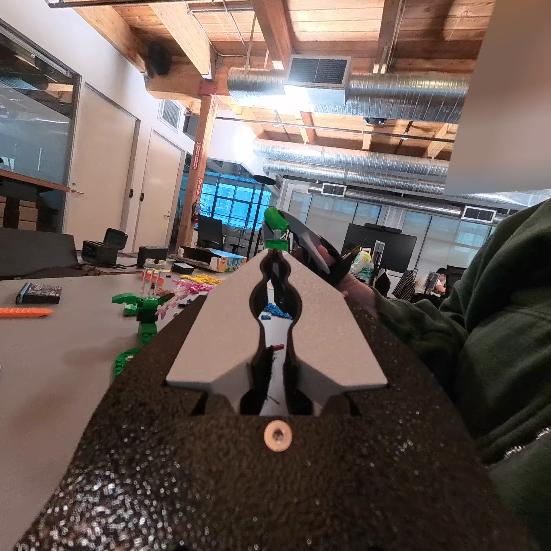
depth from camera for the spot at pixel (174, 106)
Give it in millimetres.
Maybe 4538mm.
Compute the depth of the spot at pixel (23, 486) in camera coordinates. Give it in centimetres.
It's about 11.7cm away.
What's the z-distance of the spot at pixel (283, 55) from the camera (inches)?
Its depth is about 111.8in.
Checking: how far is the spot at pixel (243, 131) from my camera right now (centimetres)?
496.9cm or so.
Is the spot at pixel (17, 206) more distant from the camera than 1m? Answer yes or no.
Yes
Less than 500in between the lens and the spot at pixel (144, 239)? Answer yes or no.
Yes
